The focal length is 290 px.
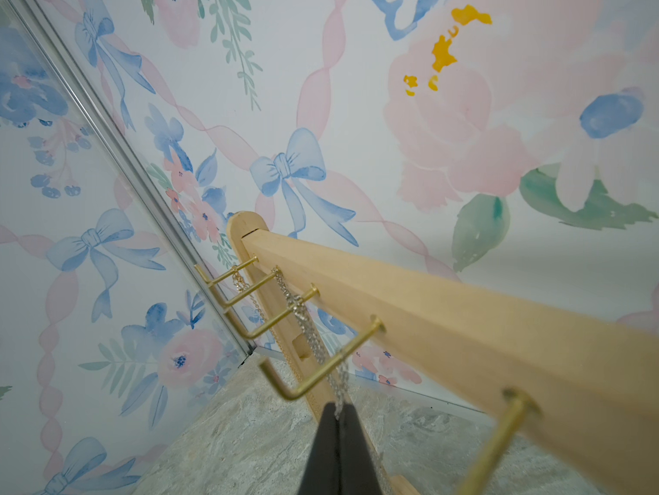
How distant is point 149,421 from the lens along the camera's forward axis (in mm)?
642

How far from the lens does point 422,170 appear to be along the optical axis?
0.932 feet

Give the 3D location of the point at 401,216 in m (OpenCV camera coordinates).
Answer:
(0.082, -0.032, 0.325)

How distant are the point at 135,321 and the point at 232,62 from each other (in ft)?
1.757

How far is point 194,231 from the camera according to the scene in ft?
2.149

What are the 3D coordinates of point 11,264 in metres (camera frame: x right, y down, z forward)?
(-0.529, 0.026, 0.510)

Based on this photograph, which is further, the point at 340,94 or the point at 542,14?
the point at 340,94

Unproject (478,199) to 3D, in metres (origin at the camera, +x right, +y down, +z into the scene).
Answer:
(0.141, -0.042, 0.266)

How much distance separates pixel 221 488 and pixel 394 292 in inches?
21.78

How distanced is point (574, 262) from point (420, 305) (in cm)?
26.1

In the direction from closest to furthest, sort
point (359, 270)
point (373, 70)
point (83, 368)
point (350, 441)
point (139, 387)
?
point (350, 441)
point (359, 270)
point (373, 70)
point (83, 368)
point (139, 387)

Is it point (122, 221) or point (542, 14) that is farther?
point (122, 221)

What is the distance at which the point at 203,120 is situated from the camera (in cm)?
44.5

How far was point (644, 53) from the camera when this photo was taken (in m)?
0.167

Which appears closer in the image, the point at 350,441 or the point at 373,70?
the point at 350,441

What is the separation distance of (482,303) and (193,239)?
2.322 feet

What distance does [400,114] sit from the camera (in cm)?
27.2

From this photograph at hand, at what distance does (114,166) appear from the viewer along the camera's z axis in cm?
62.1

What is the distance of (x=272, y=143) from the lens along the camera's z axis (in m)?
0.386

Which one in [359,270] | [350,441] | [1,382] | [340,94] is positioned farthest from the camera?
[1,382]

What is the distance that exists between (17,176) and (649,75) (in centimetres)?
80.4

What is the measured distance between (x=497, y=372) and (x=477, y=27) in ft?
0.800

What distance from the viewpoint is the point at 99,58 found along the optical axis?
52.0 cm
